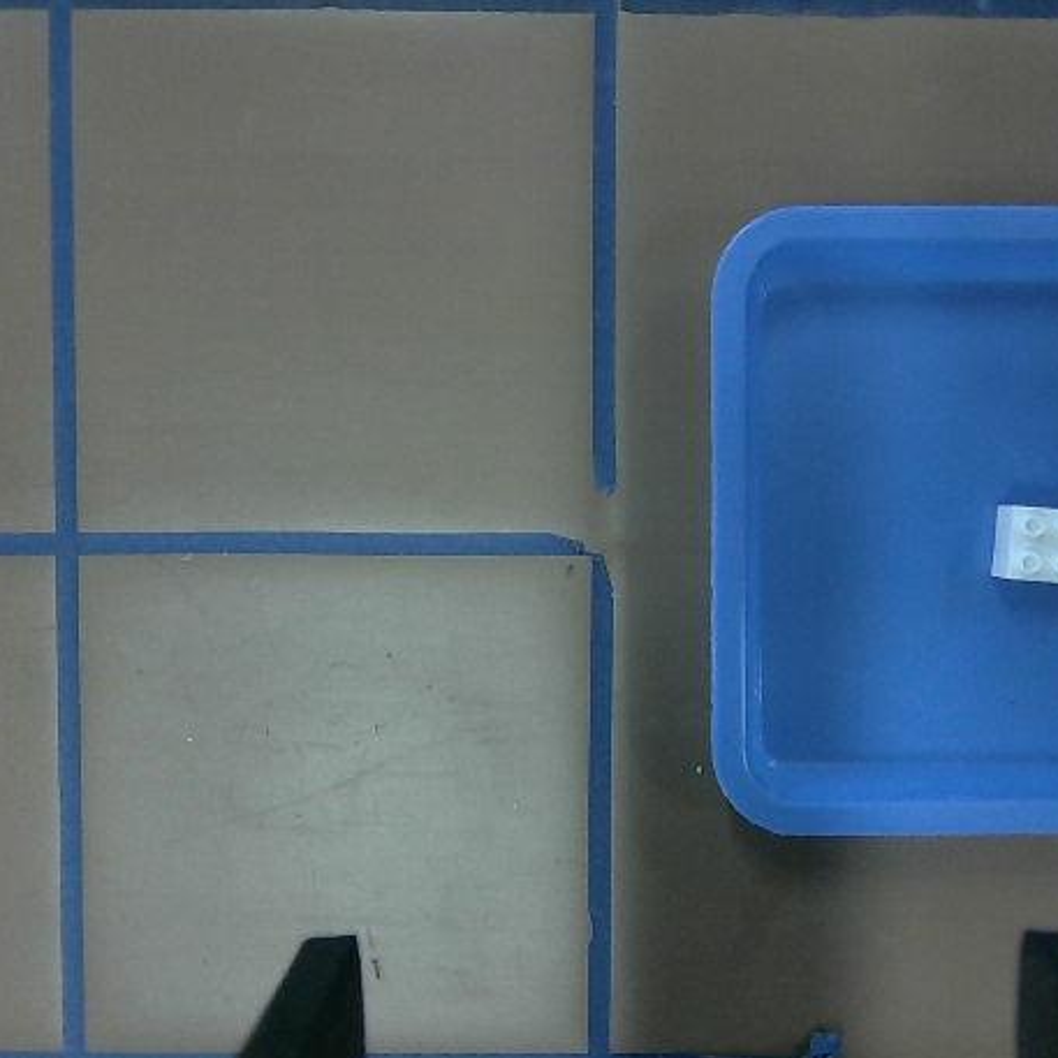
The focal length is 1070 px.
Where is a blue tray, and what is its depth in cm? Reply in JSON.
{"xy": [927, 369], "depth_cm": 48.0}
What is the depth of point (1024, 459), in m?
0.483
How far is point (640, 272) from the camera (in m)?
0.478
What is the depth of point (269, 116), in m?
0.473
